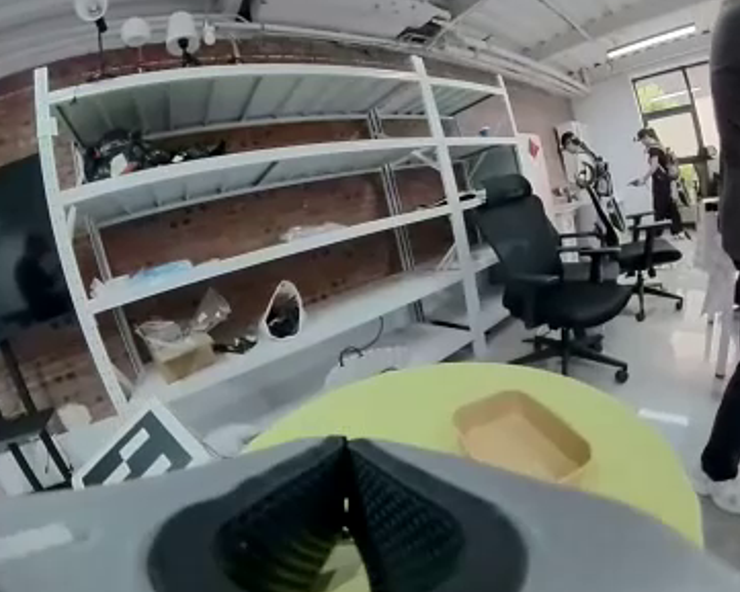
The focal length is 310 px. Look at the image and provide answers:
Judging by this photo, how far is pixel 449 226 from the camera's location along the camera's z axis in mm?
2848

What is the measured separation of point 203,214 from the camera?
1662 millimetres

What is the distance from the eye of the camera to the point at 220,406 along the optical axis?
1.755 m

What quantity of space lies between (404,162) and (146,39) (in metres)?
1.979

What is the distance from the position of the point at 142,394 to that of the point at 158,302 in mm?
662

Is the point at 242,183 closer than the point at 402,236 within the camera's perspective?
Yes

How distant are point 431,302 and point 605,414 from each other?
2335 mm

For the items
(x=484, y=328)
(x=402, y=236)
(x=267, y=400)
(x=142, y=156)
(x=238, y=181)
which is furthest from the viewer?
(x=402, y=236)

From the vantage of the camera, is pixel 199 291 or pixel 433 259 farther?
pixel 433 259

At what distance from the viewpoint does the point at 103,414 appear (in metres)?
1.390

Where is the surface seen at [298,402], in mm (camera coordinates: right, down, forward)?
(-407, 621, 1712)

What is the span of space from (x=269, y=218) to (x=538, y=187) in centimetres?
238.2

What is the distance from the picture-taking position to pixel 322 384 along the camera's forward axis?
6.199ft

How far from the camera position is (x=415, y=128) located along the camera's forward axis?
8.300 ft

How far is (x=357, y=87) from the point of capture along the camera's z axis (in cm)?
168.0

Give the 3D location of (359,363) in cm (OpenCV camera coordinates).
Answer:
(-5.0, 34.7, 156.8)

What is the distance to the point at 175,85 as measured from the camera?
1.037 meters

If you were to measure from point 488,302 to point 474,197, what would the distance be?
94.8 cm

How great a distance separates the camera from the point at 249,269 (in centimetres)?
185.9

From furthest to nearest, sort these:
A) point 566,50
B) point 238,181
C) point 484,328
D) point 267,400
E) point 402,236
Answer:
point 566,50 > point 402,236 > point 484,328 > point 267,400 > point 238,181

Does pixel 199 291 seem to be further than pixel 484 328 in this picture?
No

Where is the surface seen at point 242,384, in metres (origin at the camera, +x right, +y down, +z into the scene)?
(-0.812, 0.577, 1.861)

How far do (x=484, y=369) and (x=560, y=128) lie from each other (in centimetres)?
540.3
